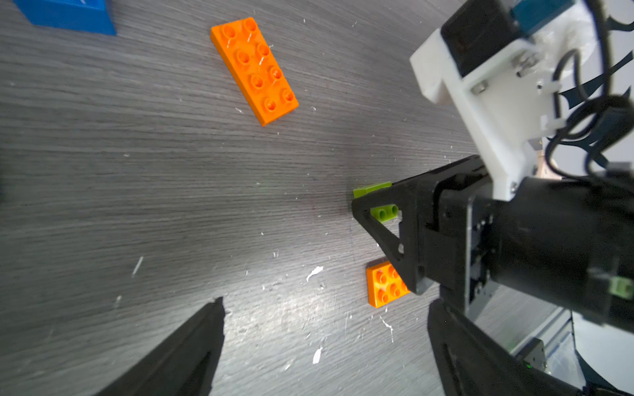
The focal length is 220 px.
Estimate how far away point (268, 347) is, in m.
0.15
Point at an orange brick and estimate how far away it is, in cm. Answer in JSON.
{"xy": [236, 37], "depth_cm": 14.3}
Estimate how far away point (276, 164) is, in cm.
16.7
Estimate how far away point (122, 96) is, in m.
0.12
